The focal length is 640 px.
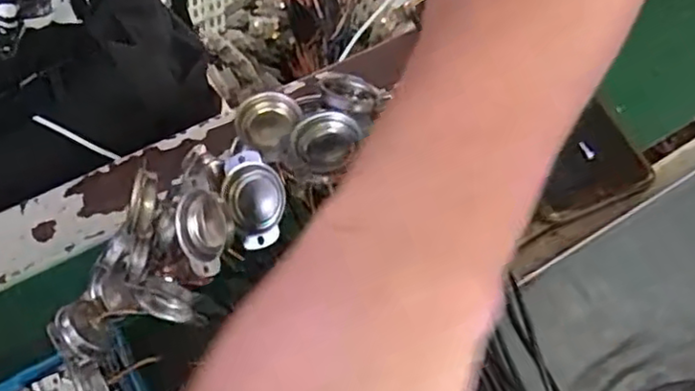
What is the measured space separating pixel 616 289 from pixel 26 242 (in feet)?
0.963

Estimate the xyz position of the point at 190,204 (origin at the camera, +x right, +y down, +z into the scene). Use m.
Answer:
(-0.062, 0.003, 0.246)

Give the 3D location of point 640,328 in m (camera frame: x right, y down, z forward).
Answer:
(0.134, 0.059, 0.326)

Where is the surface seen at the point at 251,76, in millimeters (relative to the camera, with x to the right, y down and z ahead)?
(-146, -178, 928)

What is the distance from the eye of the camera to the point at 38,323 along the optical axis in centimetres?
30.7

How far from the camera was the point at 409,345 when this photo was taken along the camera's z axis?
171 millimetres

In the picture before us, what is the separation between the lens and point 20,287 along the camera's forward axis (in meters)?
0.312

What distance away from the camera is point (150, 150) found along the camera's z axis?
0.352m

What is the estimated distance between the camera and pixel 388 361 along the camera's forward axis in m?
0.168

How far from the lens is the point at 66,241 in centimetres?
32.3

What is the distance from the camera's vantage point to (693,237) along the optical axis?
354mm

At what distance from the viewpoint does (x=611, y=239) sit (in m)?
0.345

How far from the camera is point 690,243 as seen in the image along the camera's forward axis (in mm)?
352
